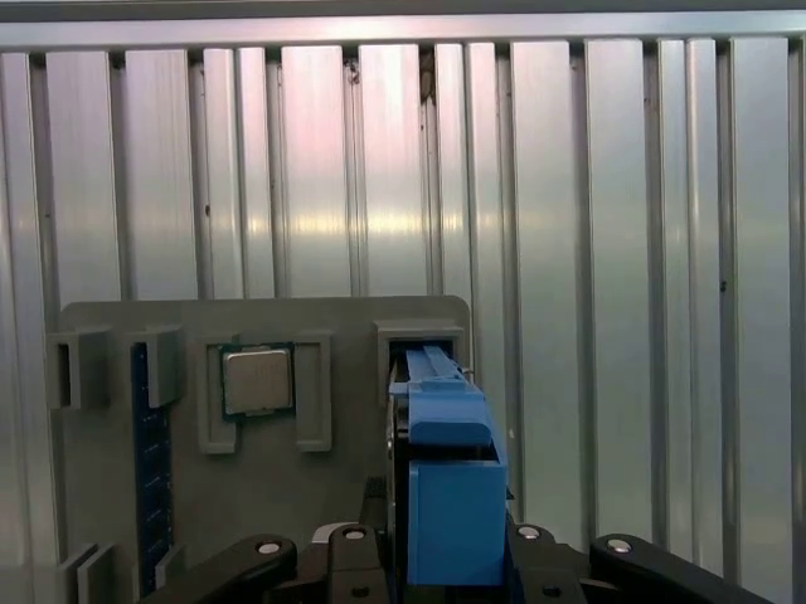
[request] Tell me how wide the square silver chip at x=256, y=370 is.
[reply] About 3.2 cm, judging by the image.
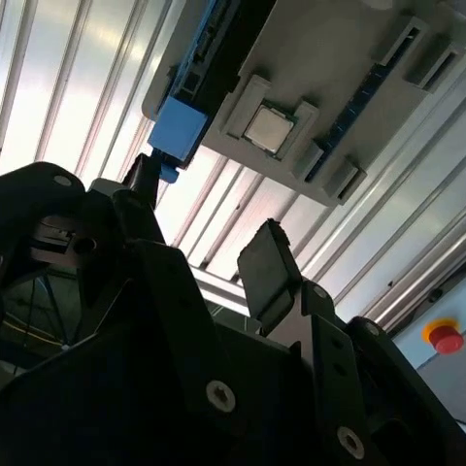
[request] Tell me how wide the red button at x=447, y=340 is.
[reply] About 2.8 cm, judging by the image.
